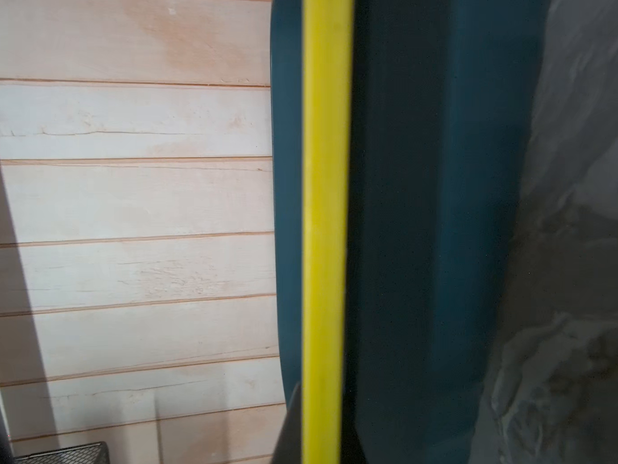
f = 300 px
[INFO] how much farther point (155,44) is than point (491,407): 14.8 cm
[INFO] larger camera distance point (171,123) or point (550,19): point (171,123)
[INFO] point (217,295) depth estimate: 34.4 cm
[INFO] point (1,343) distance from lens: 32.0 cm
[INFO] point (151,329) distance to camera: 34.1 cm
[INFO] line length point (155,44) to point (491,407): 36.0 cm
